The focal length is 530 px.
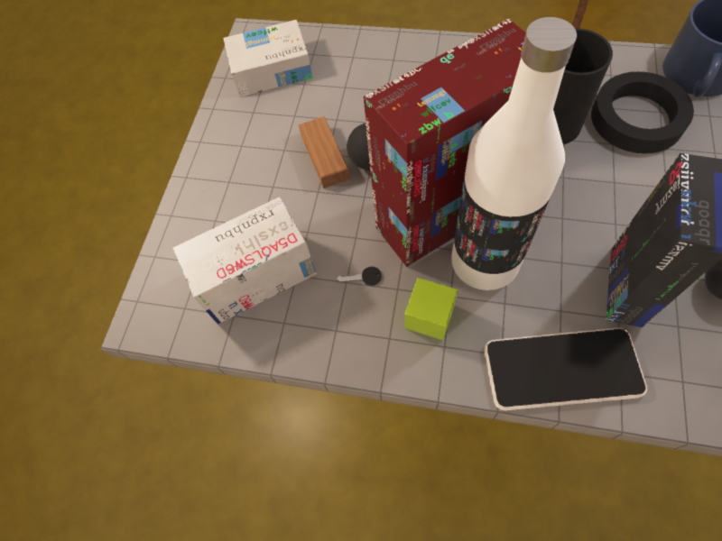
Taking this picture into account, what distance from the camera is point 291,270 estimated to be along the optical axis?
57.0 centimetres

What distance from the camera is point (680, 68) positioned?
668 mm

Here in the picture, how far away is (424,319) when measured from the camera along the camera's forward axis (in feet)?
1.722

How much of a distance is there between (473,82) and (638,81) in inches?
13.93

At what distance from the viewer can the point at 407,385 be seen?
0.539 m

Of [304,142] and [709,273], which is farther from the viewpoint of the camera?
[304,142]

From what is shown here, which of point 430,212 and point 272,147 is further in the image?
point 272,147

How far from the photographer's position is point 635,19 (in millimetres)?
1903

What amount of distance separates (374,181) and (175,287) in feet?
0.865

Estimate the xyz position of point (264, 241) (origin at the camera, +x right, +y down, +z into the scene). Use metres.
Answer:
(-0.098, -0.030, 0.541)

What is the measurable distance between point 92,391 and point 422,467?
90.0 cm

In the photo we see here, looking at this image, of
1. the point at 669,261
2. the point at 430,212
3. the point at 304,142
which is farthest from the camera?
the point at 304,142

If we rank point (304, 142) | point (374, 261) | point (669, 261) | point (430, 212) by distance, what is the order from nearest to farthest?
point (669, 261) < point (430, 212) < point (374, 261) < point (304, 142)

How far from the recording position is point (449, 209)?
0.545 metres

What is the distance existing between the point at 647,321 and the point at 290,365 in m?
0.366

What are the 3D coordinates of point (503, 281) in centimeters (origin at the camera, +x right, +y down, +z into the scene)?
(15.2, 1.2, 56.5)

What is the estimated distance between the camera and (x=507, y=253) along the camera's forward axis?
0.505 metres

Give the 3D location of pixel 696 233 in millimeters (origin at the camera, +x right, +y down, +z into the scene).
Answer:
(257, -28, 406)

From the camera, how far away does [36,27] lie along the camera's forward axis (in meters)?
2.134

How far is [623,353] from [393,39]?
0.525 meters

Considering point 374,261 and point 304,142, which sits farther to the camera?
point 304,142

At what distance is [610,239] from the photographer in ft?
1.954

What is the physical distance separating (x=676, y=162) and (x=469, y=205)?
173mm
